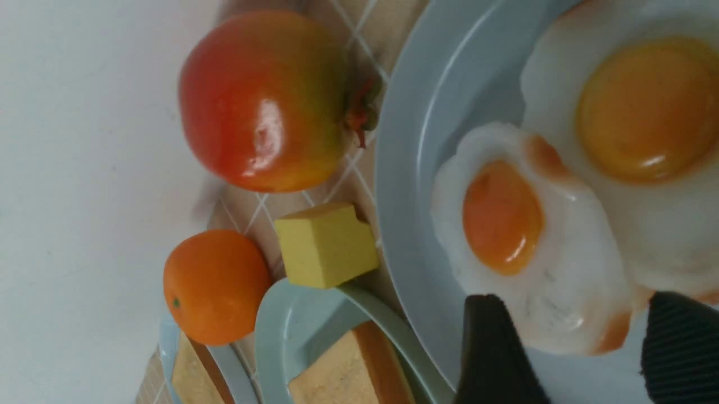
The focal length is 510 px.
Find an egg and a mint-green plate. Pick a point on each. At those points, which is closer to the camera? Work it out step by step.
Egg: at (523, 232), depth ≈ 16.3 cm
Mint-green plate: at (308, 316), depth ≈ 32.2 cm
Compare the depths: 16.3 < 32.2
Answer: egg
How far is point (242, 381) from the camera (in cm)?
41.4
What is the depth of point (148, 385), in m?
0.693
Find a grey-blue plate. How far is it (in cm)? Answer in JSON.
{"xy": [453, 91], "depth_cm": 19.4}
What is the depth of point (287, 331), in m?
0.343
